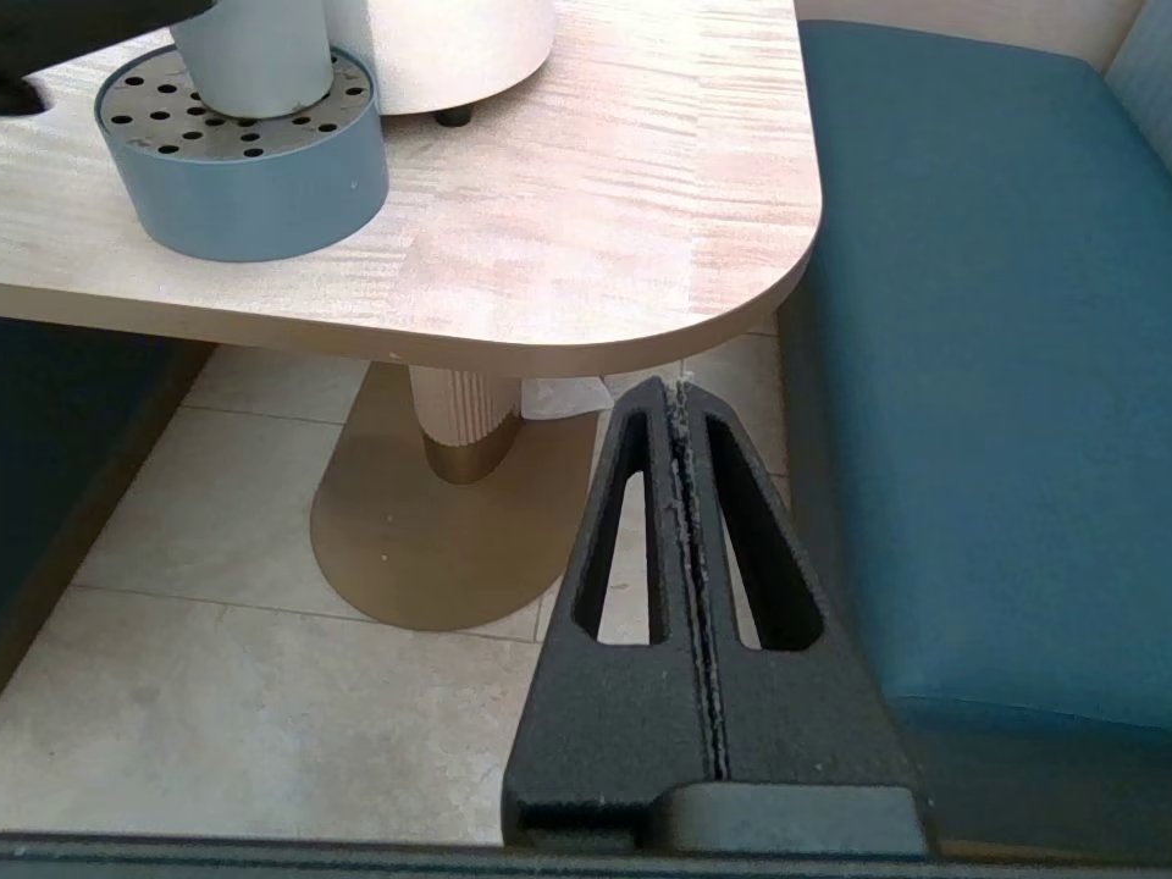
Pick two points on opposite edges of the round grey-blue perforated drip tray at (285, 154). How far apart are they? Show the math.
Physical size ~ 11.4 cm
Edges: (111, 154), (383, 154)
Size in pixels = 383 - 111 = 272 px
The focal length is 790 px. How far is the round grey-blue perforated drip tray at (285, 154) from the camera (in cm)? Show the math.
Distance = focal length * physical size / size in pixels = 790 * 11.4 / 272 = 33.1 cm
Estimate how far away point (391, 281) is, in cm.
35.5
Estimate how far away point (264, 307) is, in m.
0.338
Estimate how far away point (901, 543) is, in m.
0.657
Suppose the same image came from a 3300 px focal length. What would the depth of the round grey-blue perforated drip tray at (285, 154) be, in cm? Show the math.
Distance = focal length * physical size / size in pixels = 3300 * 11.4 / 272 = 138.3 cm
